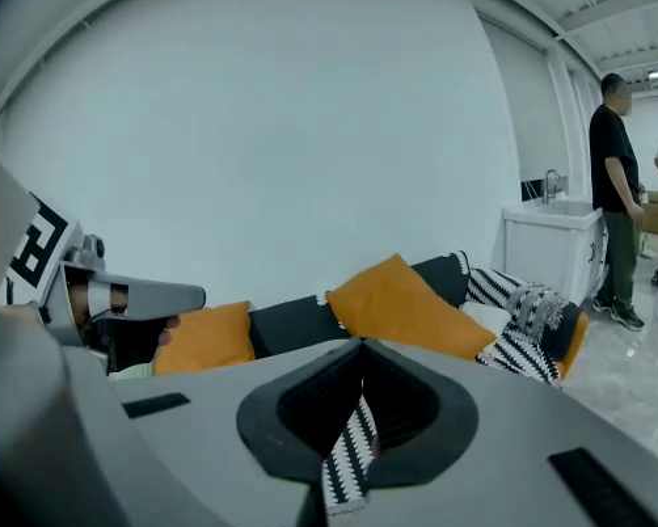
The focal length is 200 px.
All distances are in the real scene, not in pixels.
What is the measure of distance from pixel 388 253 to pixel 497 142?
1003 millimetres

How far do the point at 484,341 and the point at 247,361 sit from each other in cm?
81.0

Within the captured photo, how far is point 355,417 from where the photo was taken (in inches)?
22.97

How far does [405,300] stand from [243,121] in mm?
943

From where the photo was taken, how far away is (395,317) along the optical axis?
0.597 meters

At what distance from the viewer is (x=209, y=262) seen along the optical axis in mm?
826

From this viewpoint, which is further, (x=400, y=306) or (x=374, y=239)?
(x=374, y=239)

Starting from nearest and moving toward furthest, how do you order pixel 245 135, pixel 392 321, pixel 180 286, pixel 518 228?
1. pixel 180 286
2. pixel 392 321
3. pixel 245 135
4. pixel 518 228

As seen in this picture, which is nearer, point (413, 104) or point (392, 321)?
point (392, 321)

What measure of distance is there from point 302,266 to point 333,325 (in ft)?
0.952

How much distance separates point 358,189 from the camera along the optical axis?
31.92 inches

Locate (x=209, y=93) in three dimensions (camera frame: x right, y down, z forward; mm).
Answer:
(-553, -701, 632)

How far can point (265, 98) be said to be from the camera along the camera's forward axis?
668 millimetres

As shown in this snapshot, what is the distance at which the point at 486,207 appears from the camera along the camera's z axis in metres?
0.903

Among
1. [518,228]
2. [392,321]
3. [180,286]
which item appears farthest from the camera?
[518,228]

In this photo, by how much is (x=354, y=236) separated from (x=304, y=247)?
222mm

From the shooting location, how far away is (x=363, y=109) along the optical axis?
71.4cm

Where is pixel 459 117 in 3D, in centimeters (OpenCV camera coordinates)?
(67.9, -78.4, 74.6)

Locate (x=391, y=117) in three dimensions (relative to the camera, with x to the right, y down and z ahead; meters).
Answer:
(0.266, -0.669, 0.732)

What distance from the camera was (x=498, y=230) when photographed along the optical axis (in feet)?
3.128

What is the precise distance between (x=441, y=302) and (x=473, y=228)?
0.633 m

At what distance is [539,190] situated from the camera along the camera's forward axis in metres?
1.067

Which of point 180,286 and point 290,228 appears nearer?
point 180,286
